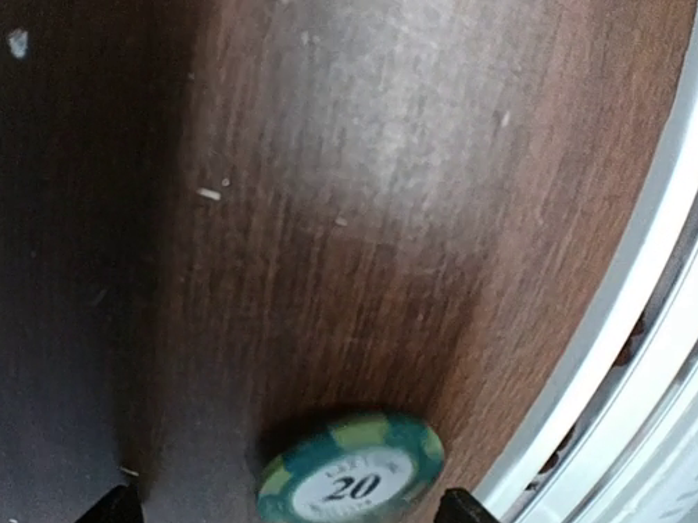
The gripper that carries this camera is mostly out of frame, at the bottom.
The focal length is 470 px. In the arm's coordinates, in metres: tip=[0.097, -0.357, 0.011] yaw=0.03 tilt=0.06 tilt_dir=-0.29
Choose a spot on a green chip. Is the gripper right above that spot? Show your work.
Green chip: pixel (350, 476)
Where the gripper would land: (288, 515)
Gap right in the picture ≈ 0.011 m
Gap up in the picture ≈ 0.015 m
Picture right, in the arm's axes = (cos(yaw), sin(yaw)) = (cos(0.03), sin(0.03)) = (1.000, 0.030)
Picture up, in the arm's axes = (-sin(yaw), cos(yaw)) = (-0.030, 1.000)
Move = gap right × picture right + gap up × picture up = 0.011 × (1.000, 0.030) + 0.015 × (-0.030, 1.000) = (0.011, 0.015) m
Target = tip + move = (0.097, -0.357) + (0.011, 0.015) = (0.108, -0.342) m
Length of the move = √(0.011² + 0.015²) = 0.019 m
Lined up (within 0.02 m)? 0.019 < 0.02, so yes
